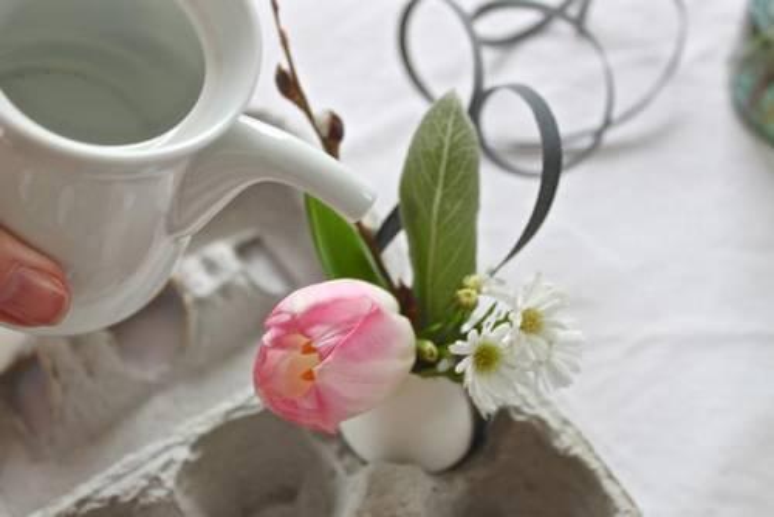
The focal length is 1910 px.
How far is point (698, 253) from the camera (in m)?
0.781
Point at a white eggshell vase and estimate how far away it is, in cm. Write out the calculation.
Position in the image: (415, 426)
Opposite edges: (344, 438), (472, 415)
Apparent size = √((472 - 344)² + (438 - 415)²) = 130 px
True size ≈ 4.3 cm
Distance from the camera = focal length × true size / apparent size = 1910 × 4.3 / 130 = 63.2 cm
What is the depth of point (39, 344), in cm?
69.0
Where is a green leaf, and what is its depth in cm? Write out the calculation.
Position in the image: (441, 205)
Opposite edges: (435, 322), (451, 93)
Apparent size = √((451 - 435)² + (322 - 93)²) = 230 px
True size ≈ 7.2 cm
Distance from the camera = focal length × true size / apparent size = 1910 × 7.2 / 230 = 59.8 cm
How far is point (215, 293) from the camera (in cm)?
70.7
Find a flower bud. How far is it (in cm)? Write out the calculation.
Position in the image: (333, 353)
Opposite edges: (260, 398), (398, 313)
Apparent size = √((398 - 260)² + (398 - 313)²) = 162 px
True size ≈ 4.8 cm
Distance from the camera = focal length × true size / apparent size = 1910 × 4.8 / 162 = 56.6 cm
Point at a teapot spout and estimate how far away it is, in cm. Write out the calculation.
Position in the image: (259, 166)
Opposite edges: (181, 180), (361, 180)
Apparent size = 361 - 181 = 180 px
True size ≈ 5.3 cm
Distance from the camera = focal length × true size / apparent size = 1910 × 5.3 / 180 = 56.2 cm
